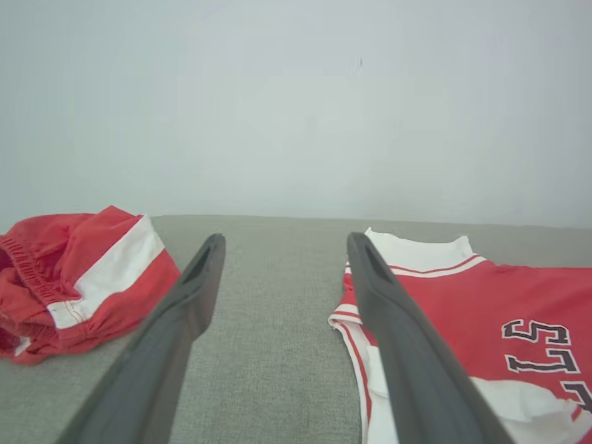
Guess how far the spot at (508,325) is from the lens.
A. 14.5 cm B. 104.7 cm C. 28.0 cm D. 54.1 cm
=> C
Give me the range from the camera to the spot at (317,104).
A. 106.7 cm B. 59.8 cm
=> B
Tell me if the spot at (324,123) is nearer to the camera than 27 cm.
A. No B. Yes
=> A
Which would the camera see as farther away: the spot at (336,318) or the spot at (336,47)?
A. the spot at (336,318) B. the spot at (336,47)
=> B
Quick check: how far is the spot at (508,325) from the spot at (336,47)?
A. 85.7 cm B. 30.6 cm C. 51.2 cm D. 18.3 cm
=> C
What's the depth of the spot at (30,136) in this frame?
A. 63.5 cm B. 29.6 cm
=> A
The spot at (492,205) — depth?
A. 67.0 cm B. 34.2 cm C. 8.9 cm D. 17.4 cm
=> A
